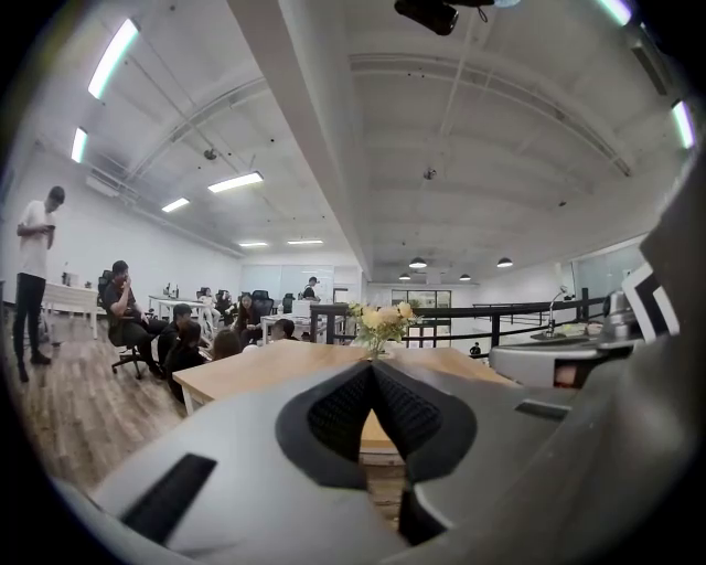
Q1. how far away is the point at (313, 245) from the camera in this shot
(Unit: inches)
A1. Around 227.8 in

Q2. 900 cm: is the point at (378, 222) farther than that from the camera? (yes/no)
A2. No

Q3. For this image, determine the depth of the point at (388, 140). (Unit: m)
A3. Around 2.246 m

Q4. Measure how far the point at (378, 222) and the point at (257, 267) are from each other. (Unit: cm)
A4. Around 479.9 cm

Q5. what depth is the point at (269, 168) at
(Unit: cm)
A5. Around 279.6 cm

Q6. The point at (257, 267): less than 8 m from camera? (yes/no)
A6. Yes

